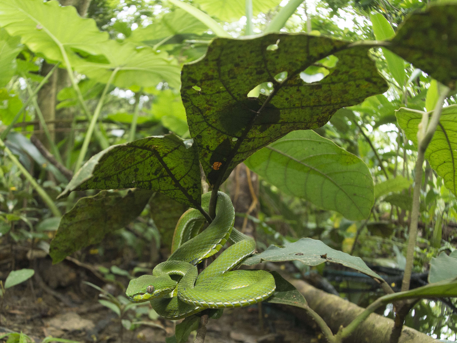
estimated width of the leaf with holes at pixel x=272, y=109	0.083 meters
